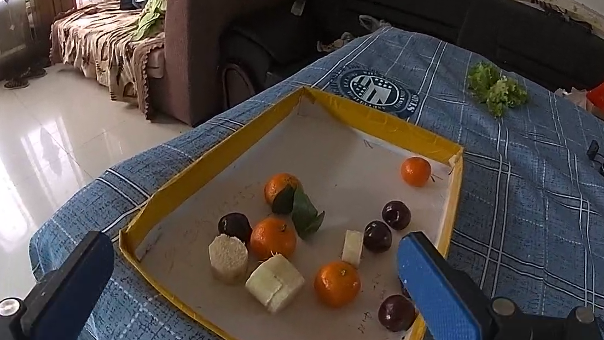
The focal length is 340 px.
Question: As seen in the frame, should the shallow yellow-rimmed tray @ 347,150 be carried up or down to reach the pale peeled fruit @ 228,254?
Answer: down

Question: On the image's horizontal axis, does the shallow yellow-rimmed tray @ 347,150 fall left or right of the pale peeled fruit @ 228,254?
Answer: right

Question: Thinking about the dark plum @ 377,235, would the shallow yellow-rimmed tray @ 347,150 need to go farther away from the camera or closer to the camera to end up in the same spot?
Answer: closer

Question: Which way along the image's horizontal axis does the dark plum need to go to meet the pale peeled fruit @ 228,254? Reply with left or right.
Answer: left

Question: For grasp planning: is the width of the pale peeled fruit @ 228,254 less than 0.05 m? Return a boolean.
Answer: true

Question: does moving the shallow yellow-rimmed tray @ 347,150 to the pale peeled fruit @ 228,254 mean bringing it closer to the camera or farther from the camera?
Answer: closer

